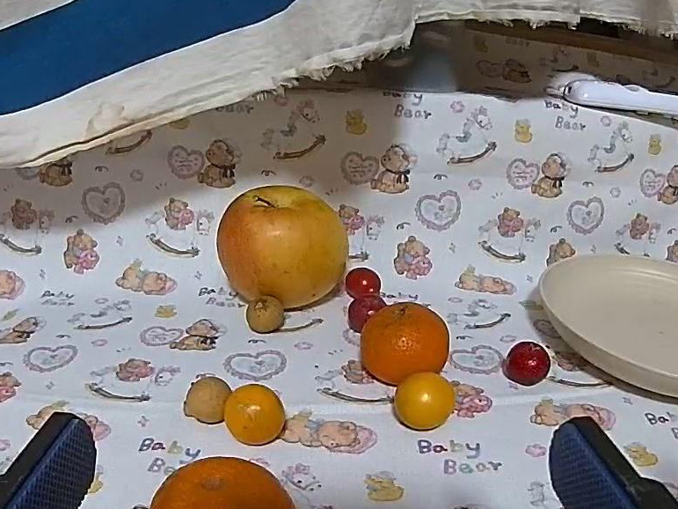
If you stretched a string from the large yellow apple near x=284, y=243 straight to the beige plate near x=665, y=327, how long would it be? I need it in centimetres. Leave out the unit. Answer: 27.7
would the large yellow apple near x=284, y=243 be more than 4 centimeters across
Yes or no? Answer: Yes
How far does the large yellow apple near x=284, y=243 lie from the point of view of this shot? I need it in centimetres. Leave out the unit. Answer: 33.6
